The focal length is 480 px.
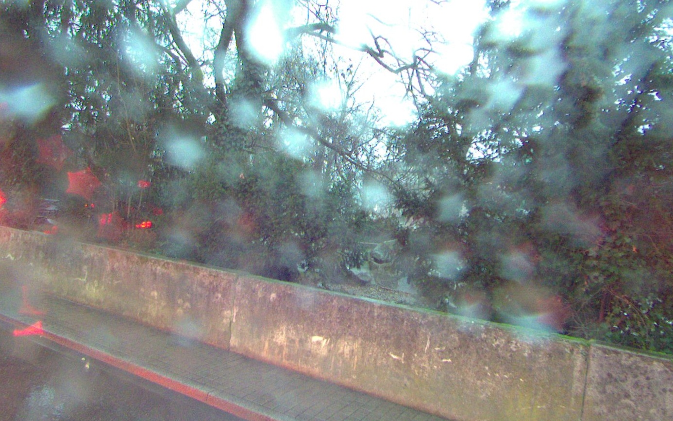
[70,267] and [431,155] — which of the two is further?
[70,267]

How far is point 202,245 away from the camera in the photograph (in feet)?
21.5

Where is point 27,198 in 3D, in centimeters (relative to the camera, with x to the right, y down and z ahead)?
(-609, -23, 912)

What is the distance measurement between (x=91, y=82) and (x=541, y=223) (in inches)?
294

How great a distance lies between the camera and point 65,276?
251 inches

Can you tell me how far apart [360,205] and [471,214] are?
1.38m

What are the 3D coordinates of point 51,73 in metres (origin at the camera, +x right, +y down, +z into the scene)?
(-5.03, -2.32, 8.29)

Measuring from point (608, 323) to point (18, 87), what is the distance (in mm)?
9334

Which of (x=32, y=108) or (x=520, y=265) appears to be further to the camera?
(x=32, y=108)

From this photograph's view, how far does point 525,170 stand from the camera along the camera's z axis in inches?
217

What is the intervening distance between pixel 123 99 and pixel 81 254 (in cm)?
315

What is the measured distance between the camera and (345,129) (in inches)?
442

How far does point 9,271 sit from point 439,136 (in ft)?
21.8

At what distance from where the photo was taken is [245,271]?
20.6 feet

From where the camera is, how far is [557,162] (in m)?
5.84

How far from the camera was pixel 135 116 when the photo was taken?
8.60 meters

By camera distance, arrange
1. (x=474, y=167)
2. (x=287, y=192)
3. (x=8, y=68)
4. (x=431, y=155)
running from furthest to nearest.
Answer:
(x=8, y=68), (x=287, y=192), (x=474, y=167), (x=431, y=155)

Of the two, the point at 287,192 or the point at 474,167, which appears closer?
the point at 474,167

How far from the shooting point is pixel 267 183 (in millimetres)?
6208

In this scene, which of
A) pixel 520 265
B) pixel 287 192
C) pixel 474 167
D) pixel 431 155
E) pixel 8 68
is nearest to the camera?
pixel 431 155

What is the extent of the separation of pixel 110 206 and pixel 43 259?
5.85 ft

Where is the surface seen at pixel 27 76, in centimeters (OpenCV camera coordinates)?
(-517, -215, 783)

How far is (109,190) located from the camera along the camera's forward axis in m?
8.58
